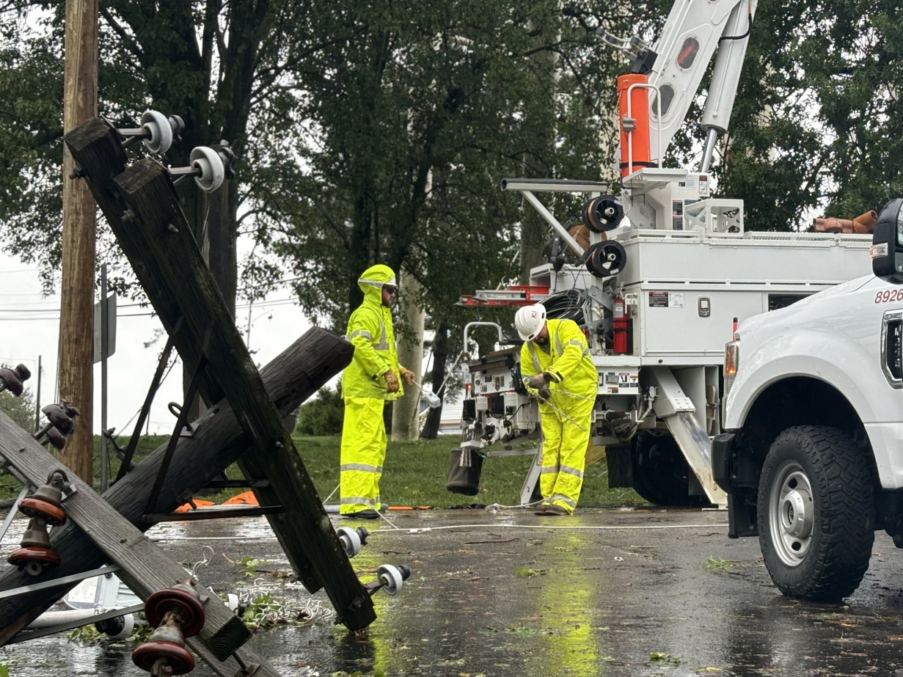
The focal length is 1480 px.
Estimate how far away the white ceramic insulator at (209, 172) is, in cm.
424.2
